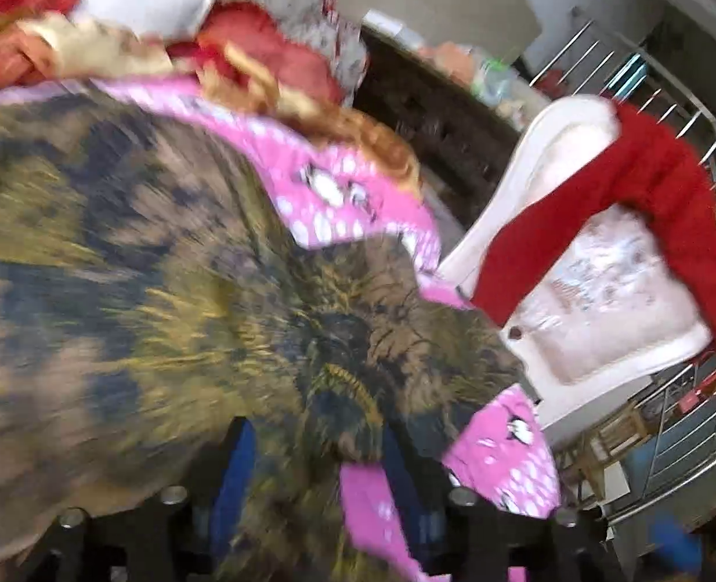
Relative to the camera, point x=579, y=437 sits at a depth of 1444 millimeters.
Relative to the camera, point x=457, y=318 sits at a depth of 350 millimeters.
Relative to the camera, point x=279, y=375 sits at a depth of 164 millimeters.
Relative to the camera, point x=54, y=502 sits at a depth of 70 millimeters.
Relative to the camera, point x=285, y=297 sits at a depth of 185 millimeters.
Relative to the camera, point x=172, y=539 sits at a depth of 54 millimeters.
